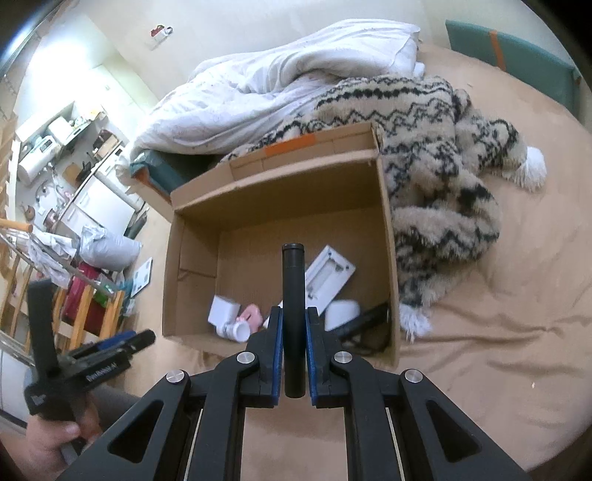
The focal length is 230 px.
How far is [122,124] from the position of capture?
2121 mm

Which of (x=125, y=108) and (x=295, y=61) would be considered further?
(x=125, y=108)

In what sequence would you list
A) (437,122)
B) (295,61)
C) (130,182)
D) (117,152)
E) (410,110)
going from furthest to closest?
(117,152) → (130,182) → (295,61) → (410,110) → (437,122)

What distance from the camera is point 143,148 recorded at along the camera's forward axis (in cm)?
48.8

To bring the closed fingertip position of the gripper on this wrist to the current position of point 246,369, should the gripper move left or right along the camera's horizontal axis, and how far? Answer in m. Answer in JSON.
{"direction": "left", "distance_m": 0.018}

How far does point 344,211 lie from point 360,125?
16.2 cm

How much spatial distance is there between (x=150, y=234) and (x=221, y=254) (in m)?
1.888

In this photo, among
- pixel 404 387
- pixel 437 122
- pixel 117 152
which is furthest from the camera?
pixel 117 152

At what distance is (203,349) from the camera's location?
22.4 centimetres

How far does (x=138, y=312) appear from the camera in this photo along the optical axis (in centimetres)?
128.3

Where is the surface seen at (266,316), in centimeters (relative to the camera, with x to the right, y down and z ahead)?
(-3.9, 8.4, 31.0)

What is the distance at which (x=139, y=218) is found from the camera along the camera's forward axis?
2.170 metres

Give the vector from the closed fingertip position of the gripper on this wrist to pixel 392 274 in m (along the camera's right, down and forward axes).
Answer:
(0.074, -0.023, 0.034)

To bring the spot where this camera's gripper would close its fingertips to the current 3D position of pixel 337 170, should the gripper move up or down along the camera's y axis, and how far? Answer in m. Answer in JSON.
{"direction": "up", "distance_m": 0.121}

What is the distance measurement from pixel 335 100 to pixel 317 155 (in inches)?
5.40

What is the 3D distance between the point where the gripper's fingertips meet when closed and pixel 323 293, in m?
0.134

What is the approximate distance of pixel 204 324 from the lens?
330 millimetres

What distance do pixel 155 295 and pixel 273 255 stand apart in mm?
1312

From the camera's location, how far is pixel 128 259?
1669 millimetres

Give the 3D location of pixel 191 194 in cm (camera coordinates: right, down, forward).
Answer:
(-16.8, -10.2, 33.5)

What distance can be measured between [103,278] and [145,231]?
68.6cm

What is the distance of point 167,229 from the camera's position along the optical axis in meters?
1.665

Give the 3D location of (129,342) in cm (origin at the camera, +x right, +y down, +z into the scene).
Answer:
(-17.5, 9.1, 18.4)

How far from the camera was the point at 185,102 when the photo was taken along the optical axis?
1.855 feet

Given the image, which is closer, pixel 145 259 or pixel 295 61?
pixel 295 61

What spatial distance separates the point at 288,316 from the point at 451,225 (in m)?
0.211

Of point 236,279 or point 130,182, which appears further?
point 130,182
